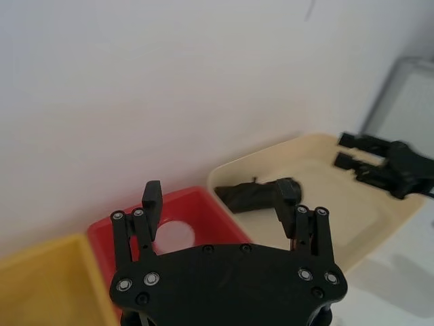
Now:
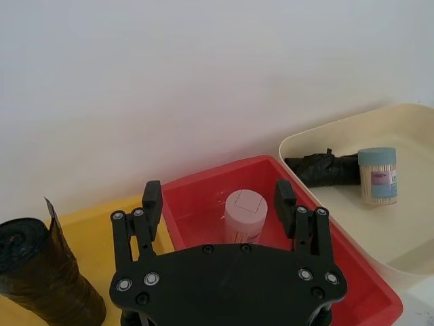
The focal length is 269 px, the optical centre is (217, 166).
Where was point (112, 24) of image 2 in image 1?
[34, 74]
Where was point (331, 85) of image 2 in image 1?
[251, 121]
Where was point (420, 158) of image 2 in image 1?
[331, 179]
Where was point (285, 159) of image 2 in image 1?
[216, 188]
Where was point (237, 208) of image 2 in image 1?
[167, 240]
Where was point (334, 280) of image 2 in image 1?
on the gripper
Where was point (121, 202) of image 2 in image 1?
[48, 243]
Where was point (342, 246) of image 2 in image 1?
hidden
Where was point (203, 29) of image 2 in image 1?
[127, 77]
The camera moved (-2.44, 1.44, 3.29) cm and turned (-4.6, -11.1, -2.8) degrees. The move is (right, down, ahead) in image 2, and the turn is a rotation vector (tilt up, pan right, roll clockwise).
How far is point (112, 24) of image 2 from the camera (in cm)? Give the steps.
Same point in image 1: (34, 74)
Lens distortion: small
Corrected for the turn = (34, 74) rotated by (4.6, 11.1, 2.8) degrees = (103, 53)
Parallax in y = 53 - 24 = 29 px
Pixels from centre = 53 - 166 = -113 px
Depth = (focal length * move down - pixels from centre * move ahead) / parallax = (269 * 1.44 - (-113) * 3.29) / 29 = (387.36 - (-371.77)) / 29 = 759.13 / 29 = 26.2 cm
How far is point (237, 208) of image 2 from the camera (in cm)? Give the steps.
Same point in image 1: (167, 240)
Lens distortion: small
Corrected for the turn = (167, 240) rotated by (4.6, 11.1, 2.8) degrees = (217, 215)
Parallax in x = 217 - 237 = -20 px
Pixels from centre = 217 - 217 = 0 px
Depth = (focal length * move right - pixels from centre * move ahead) / parallax = (269 * (-2.44) - 0 * 3.29) / (-20) = (-656.36 - 0) / (-20) = -656.36 / (-20) = 32.8 cm
